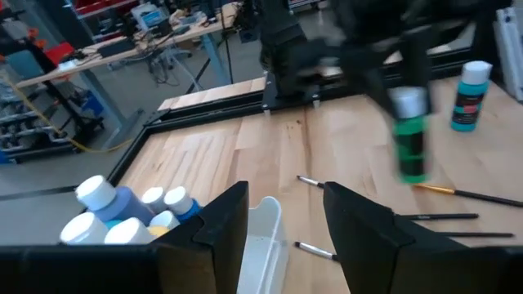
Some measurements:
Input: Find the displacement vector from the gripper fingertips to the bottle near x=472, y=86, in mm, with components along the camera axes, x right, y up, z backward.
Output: (270, 103, -241)
